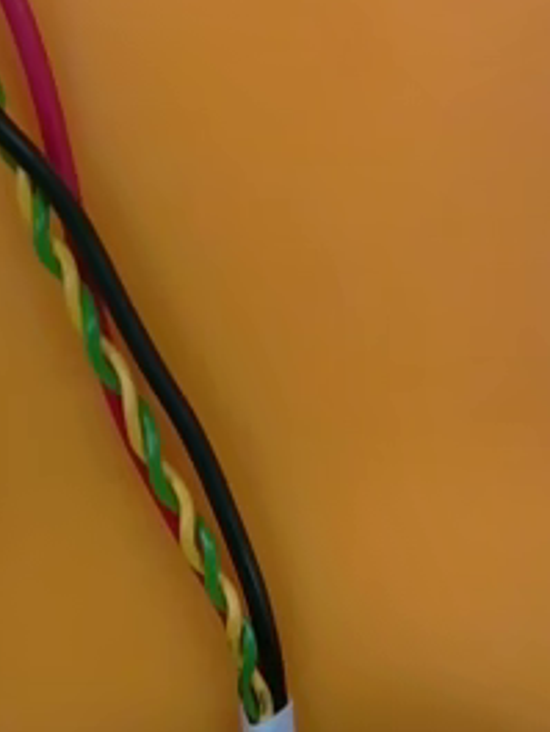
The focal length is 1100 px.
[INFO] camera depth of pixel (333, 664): 9.8 cm
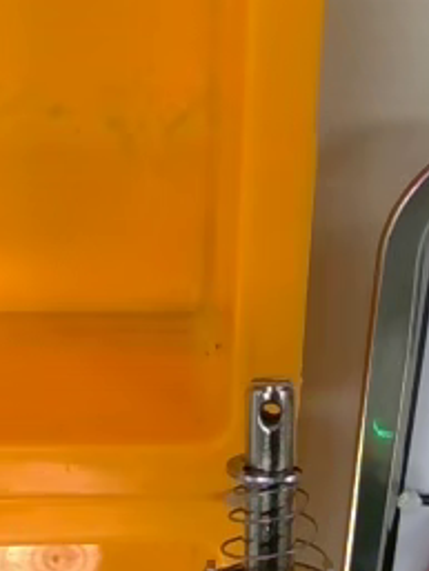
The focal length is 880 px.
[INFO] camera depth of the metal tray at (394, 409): 27.0 cm
